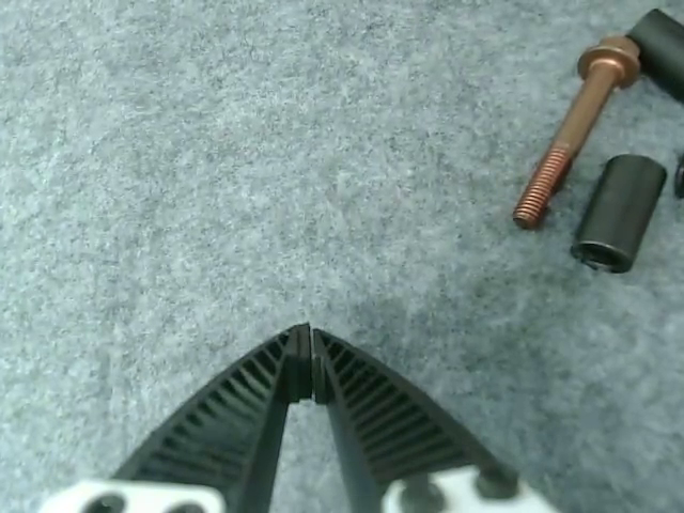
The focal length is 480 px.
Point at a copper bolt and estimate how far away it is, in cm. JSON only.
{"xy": [606, 66], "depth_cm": 16.9}
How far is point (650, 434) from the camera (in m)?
0.138
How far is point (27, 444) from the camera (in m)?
0.168
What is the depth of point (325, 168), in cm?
18.7
